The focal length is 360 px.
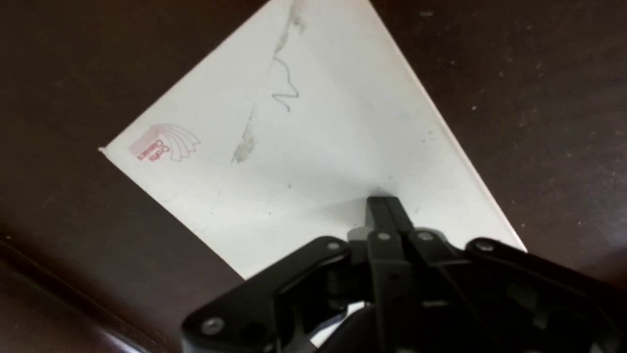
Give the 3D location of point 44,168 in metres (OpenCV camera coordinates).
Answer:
(-0.126, -0.004, 0.167)

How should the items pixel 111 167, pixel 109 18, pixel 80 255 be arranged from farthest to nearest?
1. pixel 80 255
2. pixel 111 167
3. pixel 109 18

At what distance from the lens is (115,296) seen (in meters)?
0.202

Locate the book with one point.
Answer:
(332, 132)

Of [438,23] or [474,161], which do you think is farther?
[474,161]

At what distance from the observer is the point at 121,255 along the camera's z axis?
0.189m

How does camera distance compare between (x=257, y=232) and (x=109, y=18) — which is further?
(x=257, y=232)

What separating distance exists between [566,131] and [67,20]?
21.3 cm

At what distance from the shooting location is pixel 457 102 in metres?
0.155

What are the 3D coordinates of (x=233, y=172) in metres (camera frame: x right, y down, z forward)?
(-0.038, -0.003, 0.166)

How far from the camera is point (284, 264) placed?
11.0 cm

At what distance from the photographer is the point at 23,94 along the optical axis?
0.496ft

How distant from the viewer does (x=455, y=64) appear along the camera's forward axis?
14.8cm

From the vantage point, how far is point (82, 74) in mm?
148

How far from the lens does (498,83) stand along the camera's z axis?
5.96 inches

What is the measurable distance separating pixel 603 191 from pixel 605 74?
59 millimetres

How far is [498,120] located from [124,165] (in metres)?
0.170

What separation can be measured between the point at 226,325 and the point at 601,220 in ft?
0.632
